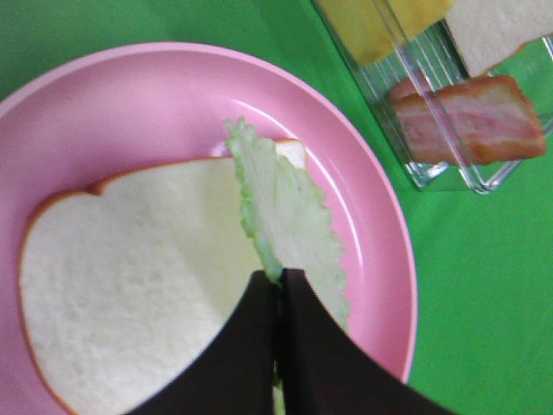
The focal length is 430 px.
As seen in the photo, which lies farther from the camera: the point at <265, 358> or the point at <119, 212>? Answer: Between the point at <265, 358> and the point at <119, 212>, the more distant from the lens is the point at <119, 212>.
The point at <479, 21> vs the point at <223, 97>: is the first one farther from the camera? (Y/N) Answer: Y
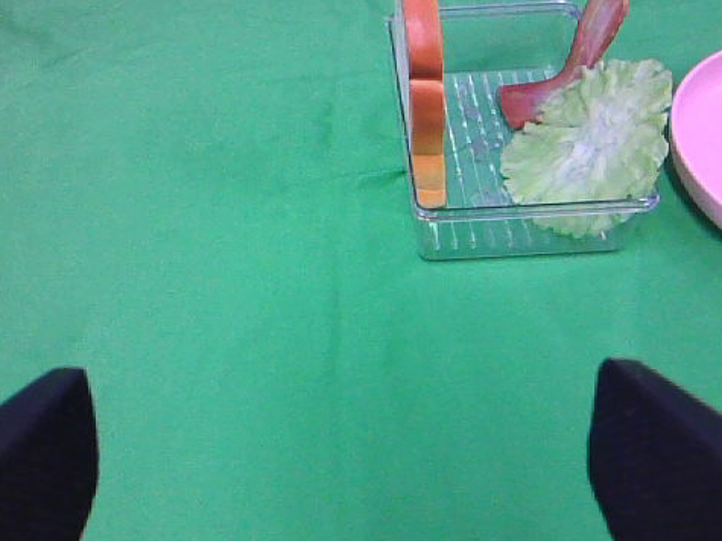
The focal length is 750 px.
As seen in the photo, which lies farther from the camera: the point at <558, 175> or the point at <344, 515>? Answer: Between the point at <558, 175> and the point at <344, 515>, the more distant from the lens is the point at <558, 175>.
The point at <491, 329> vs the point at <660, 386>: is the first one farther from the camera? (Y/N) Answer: Y
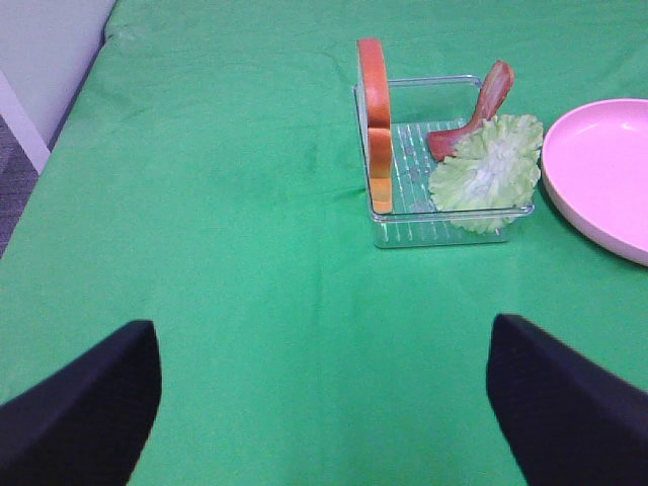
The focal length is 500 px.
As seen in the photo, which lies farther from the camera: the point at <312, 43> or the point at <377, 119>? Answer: Between the point at <312, 43> and the point at <377, 119>, the more distant from the lens is the point at <312, 43>.
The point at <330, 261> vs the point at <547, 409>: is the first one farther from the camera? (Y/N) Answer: Y
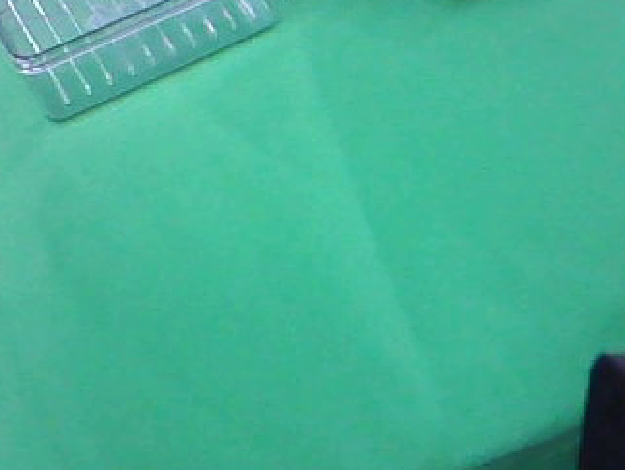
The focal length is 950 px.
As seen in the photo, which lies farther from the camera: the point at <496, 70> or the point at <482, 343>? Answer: Between the point at <496, 70> and the point at <482, 343>, the more distant from the lens is the point at <496, 70>.
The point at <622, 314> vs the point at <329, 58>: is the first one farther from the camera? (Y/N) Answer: N
